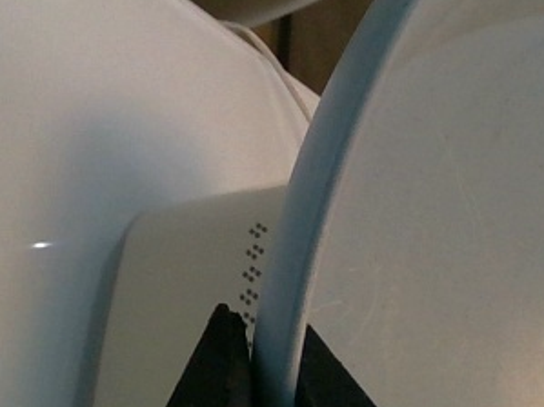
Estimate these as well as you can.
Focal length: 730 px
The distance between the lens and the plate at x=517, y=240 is 6 inches.
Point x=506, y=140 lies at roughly 5 inches from the camera.
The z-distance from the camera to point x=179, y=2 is 24 inches.
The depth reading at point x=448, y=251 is 5 inches.
